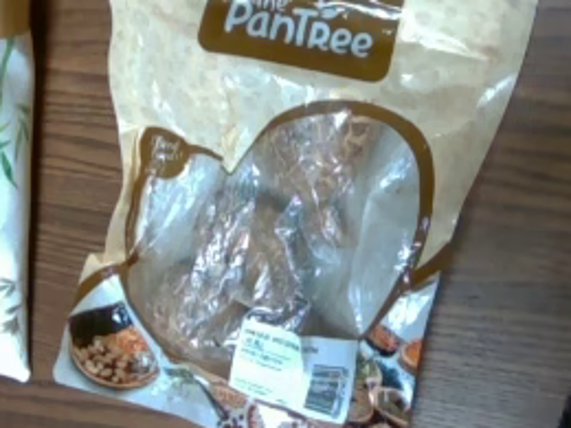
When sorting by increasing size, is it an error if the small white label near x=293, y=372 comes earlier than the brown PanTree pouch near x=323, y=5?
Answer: no
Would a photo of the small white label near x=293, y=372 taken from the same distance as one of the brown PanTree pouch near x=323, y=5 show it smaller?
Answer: yes
